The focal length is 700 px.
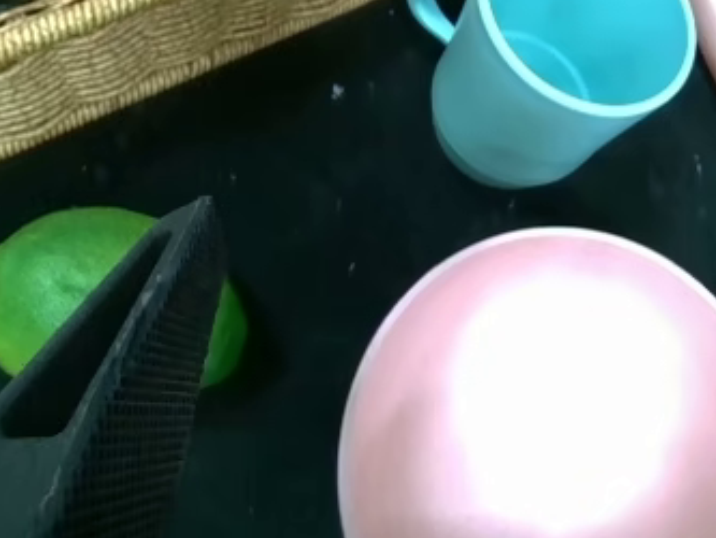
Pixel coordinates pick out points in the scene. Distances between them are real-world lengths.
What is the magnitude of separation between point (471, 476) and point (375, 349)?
89 millimetres

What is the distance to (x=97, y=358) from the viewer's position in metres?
0.086

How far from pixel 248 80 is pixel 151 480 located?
238 mm

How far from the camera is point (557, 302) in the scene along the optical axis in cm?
25.7

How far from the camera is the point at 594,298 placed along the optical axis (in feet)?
0.825

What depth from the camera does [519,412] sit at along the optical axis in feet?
0.899

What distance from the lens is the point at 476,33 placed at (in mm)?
224

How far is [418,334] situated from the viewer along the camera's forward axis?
9.22 inches

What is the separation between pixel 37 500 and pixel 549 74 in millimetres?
281

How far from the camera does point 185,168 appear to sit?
287 millimetres

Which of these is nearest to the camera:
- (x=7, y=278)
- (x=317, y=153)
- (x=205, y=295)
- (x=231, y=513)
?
(x=205, y=295)

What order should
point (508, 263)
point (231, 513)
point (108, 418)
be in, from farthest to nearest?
1. point (231, 513)
2. point (508, 263)
3. point (108, 418)

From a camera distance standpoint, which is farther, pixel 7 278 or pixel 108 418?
pixel 7 278

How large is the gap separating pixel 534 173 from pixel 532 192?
33mm

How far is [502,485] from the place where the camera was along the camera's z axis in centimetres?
27.0

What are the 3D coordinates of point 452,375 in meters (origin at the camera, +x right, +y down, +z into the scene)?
(0.037, 0.040, 0.265)

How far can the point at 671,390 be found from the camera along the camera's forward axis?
0.831 ft

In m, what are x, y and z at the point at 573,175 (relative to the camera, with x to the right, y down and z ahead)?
(0.101, -0.044, 0.315)

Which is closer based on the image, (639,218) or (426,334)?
(426,334)

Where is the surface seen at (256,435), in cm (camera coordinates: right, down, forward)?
(-3.7, 6.2, 26.8)

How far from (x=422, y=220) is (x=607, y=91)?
94 millimetres

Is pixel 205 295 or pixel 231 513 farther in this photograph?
pixel 231 513

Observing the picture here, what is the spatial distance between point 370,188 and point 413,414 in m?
0.098
